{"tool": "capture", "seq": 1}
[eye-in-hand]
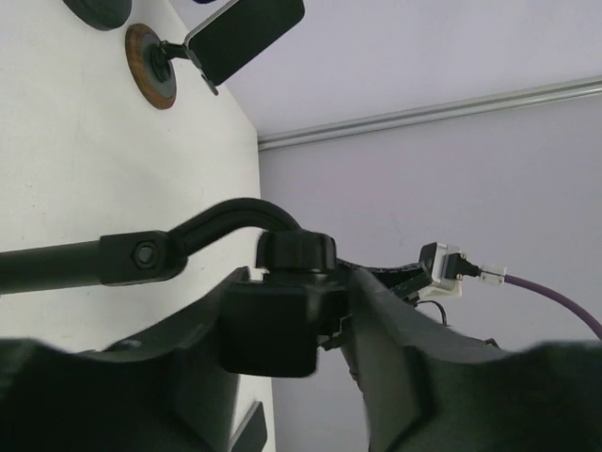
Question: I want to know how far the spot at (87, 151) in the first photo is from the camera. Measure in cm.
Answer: 31.2cm

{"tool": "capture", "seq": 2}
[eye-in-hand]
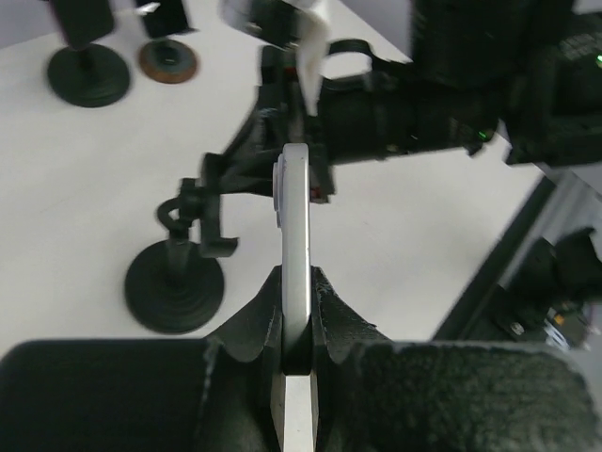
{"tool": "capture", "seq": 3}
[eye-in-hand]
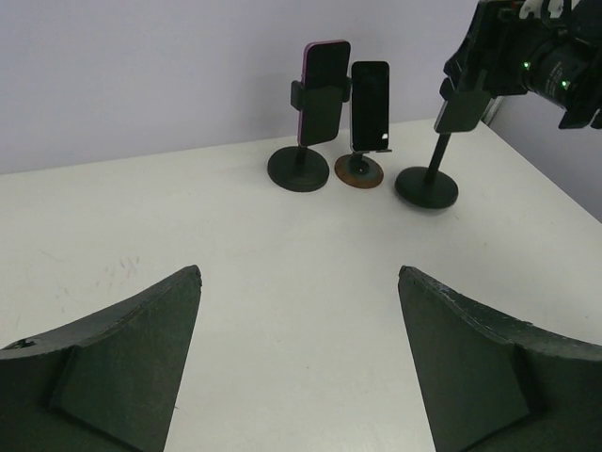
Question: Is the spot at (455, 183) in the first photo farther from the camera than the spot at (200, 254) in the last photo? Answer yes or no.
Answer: yes

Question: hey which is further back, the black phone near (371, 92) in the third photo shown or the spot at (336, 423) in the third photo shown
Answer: the black phone near (371, 92) in the third photo shown

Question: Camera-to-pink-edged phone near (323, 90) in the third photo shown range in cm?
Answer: 50.6cm

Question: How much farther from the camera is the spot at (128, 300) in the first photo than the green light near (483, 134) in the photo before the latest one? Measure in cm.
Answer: 11.7cm

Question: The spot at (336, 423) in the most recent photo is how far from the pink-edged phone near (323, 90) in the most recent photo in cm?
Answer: 41.9cm

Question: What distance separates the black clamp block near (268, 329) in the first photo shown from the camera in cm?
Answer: 9.5cm

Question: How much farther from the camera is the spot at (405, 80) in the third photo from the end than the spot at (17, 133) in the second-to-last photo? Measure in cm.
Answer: 25.3cm

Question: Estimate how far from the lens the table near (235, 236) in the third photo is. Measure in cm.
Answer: 55.4cm

